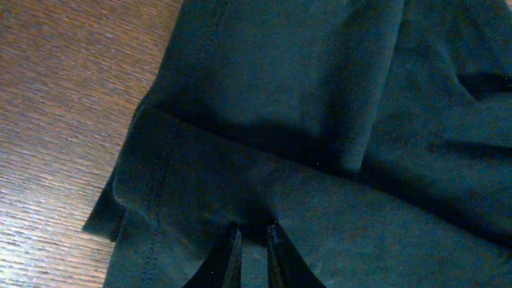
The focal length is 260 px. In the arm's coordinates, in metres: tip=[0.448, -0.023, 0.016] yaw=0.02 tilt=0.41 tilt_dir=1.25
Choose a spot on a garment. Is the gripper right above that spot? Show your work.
Garment: pixel (322, 118)
Spot straight below the gripper: (253, 236)
Offset right in the picture ≈ 0.032 m
Offset up in the picture ≈ 0.043 m
Picture right, in the arm's axes = (cos(yaw), sin(yaw)) = (cos(0.02), sin(0.02)) = (1.000, 0.020)
Picture up, in the arm's axes = (-sin(yaw), cos(yaw)) = (-0.020, 1.000)
Move = offset right · picture right + offset up · picture up = 0.032 · (1.000, 0.020) + 0.043 · (-0.020, 1.000) = (0.031, 0.044) m
Target = tip + move = (0.448, -0.023) + (0.031, 0.044) = (0.479, 0.021) m
Length of the move = √(0.031² + 0.044²) = 0.054 m
Lined up (within 0.02 m)? 0.054 ≥ 0.02, so no
